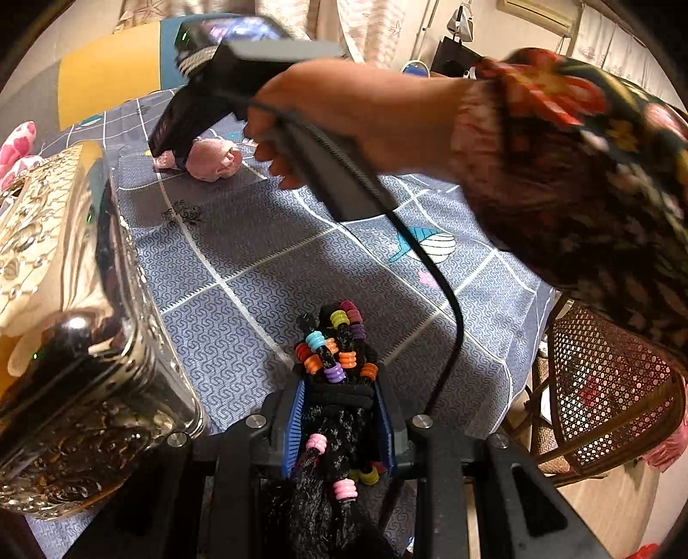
Query: Out of the point at (378,277) and the point at (483,416), which is closer in?
Result: The point at (483,416) is nearer the lens.
Query: In this picture, how far from the camera is the point at (382,496)?
Result: That's 10.0 cm.
Query: Which one is closer to the lens, the point at (352,459) or the point at (263,245), in this image?
Result: The nearer one is the point at (352,459).
